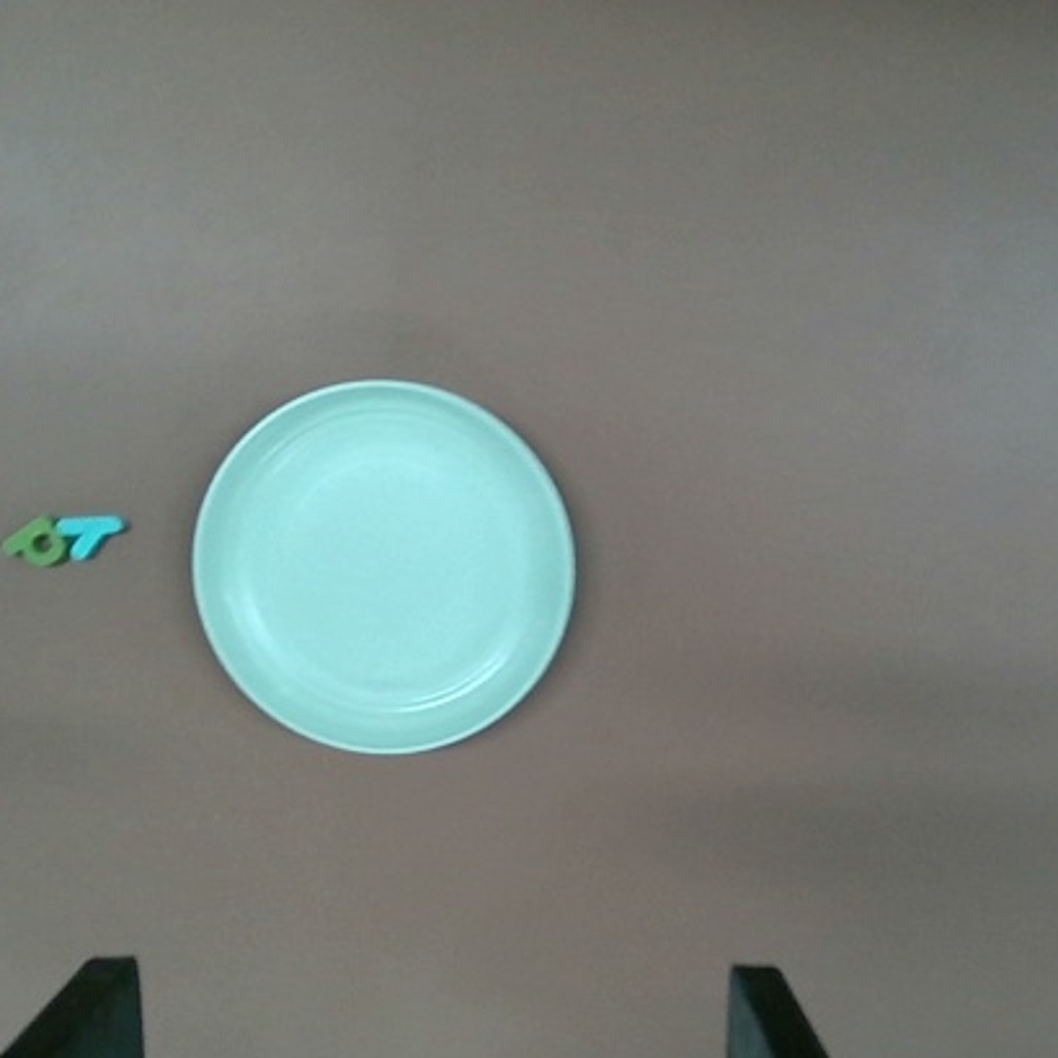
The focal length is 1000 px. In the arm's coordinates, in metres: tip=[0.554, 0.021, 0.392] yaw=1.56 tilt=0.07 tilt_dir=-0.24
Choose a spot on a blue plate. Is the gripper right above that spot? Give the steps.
Blue plate: pixel (385, 574)
Spot straight below the gripper: (493, 605)
Offset right in the image ≈ -0.058 m
Offset up in the image ≈ 0.017 m
Image right, in the arm's axes = (cos(yaw), sin(yaw)) = (cos(1.56), sin(1.56)) = (0.011, 1.000)
Image up, in the arm's axes = (-sin(yaw), cos(yaw)) = (-1.000, 0.011)
Move = offset right · image right + offset up · image up = -0.058 · (0.011, 1.000) + 0.017 · (-1.000, 0.011) = (-0.018, -0.058) m
Goal = tip + move = (0.554, 0.021) + (-0.018, -0.058) = (0.536, -0.037) m
Length of the move = √((-0.018)² + (-0.058)²) = 0.061 m
Lined up (within 0.02 m)? 0.061 ≥ 0.02, so no
